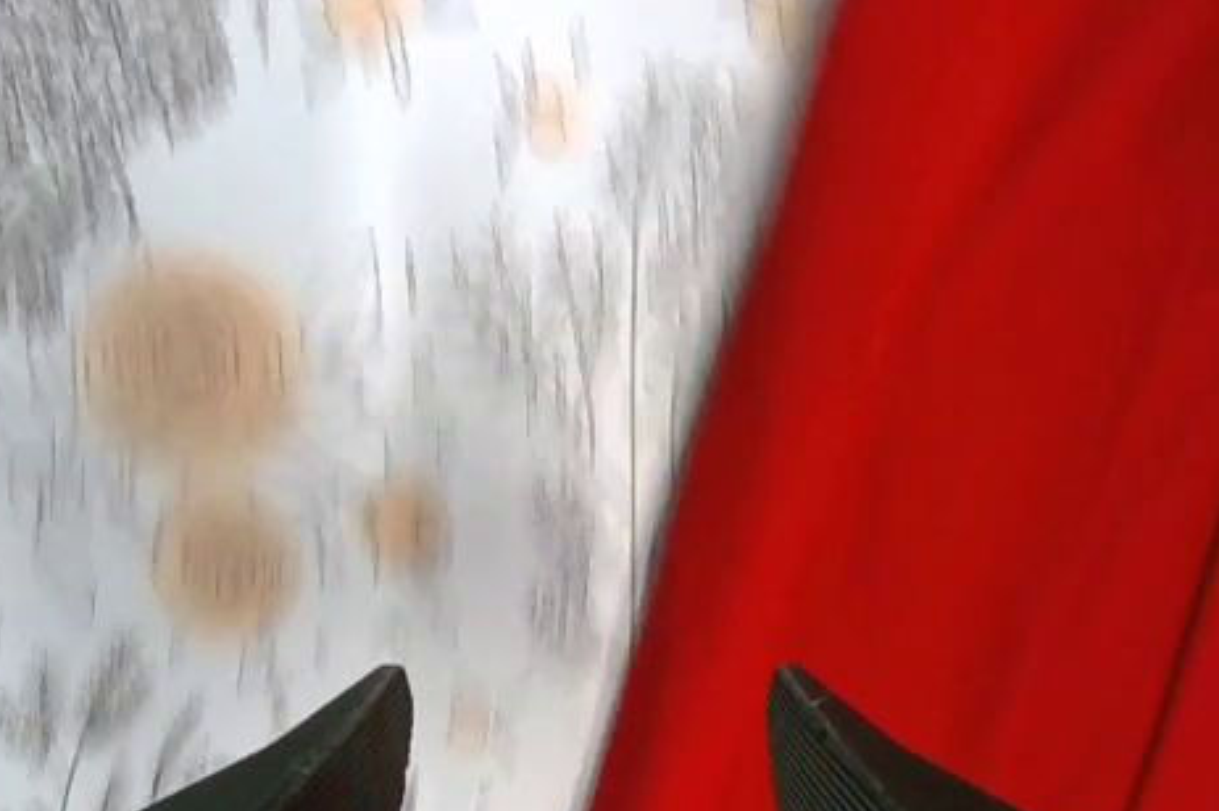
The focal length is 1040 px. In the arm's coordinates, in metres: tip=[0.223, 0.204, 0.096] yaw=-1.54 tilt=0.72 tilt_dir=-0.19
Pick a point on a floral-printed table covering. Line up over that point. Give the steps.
Floral-printed table covering: at (246, 277)
Spot straight below the gripper: (521, 575)
Gap right in the picture ~ -0.055 m
Gap up in the picture ~ 0.064 m
Picture right, in the arm's axes = (cos(yaw), sin(yaw)) = (cos(-1.54), sin(-1.54)) = (0.031, -1.000)
Picture up, in the arm's axes = (-sin(yaw), cos(yaw)) = (1.000, 0.031)
Move = gap right * picture right + gap up * picture up = -0.055 * (0.031, -1.000) + 0.064 * (1.000, 0.031) = (0.062, 0.057) m
Goal = tip + move = (0.223, 0.204) + (0.062, 0.057) = (0.285, 0.261) m
Length of the move = sqrt(0.062**2 + 0.057**2) = 0.084 m
Lined up before the move (within 0.02 m)? 0.084 >= 0.02, so no
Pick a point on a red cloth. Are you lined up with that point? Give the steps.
Red cloth: at (1064, 462)
Spot straight below the gripper: (521, 575)
Gap right in the picture ~ 0.128 m
Gap up in the picture ~ 0.024 m
Picture right, in the arm's axes = (cos(yaw), sin(yaw)) = (cos(-1.54), sin(-1.54)) = (0.031, -1.000)
Picture up, in the arm's axes = (-sin(yaw), cos(yaw)) = (1.000, 0.031)
Move = gap right * picture right + gap up * picture up = 0.128 * (0.031, -1.000) + 0.024 * (1.000, 0.031) = (0.028, -0.127) m
Goal = tip + move = (0.223, 0.204) + (0.028, -0.127) = (0.251, 0.077) m
Length of the move = sqrt(0.028**2 + (-0.127)**2) = 0.130 m
Lined up (within 0.02 m)? 0.130 >= 0.02, so no
